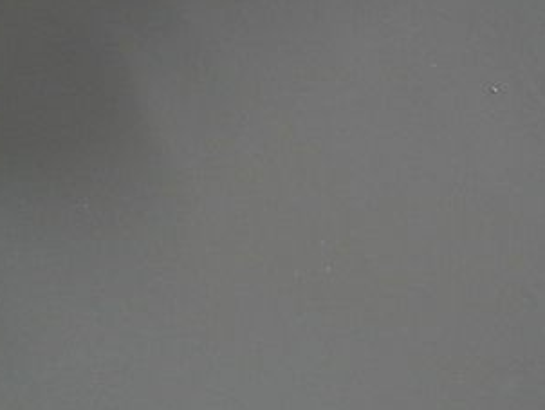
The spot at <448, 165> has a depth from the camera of 34 centimeters.
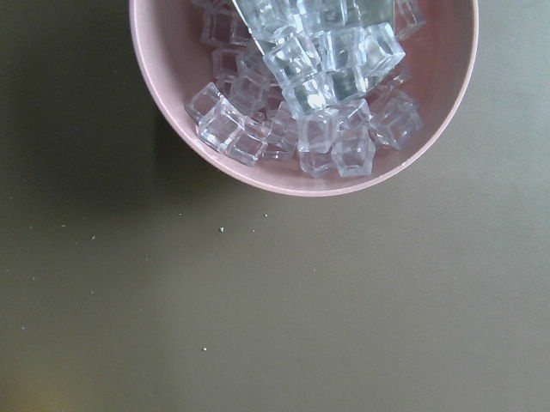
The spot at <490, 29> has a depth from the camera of 35 centimeters.
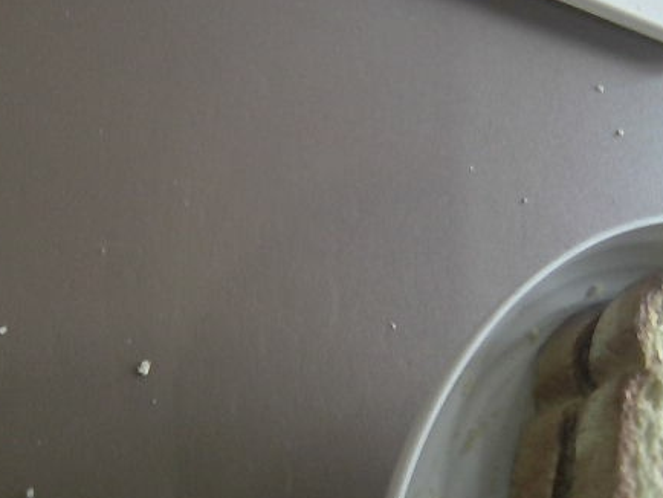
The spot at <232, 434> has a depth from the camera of 21 centimeters.
